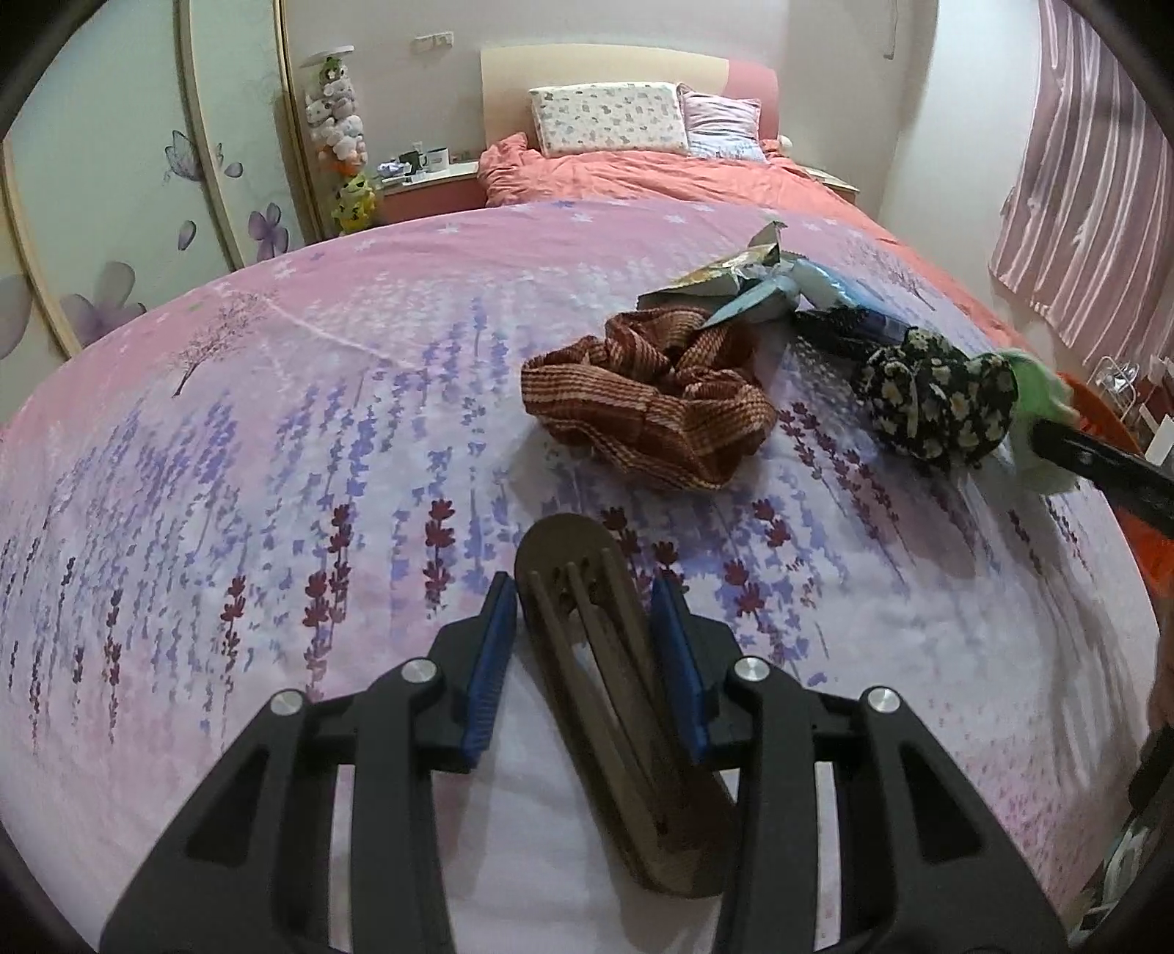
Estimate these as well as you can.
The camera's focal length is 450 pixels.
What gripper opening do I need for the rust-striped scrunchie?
Approx. 0.074 metres.

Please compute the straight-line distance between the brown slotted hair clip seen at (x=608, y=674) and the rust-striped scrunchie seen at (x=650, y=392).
Approx. 0.081 metres.

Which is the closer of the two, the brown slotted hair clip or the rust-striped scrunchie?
The brown slotted hair clip.

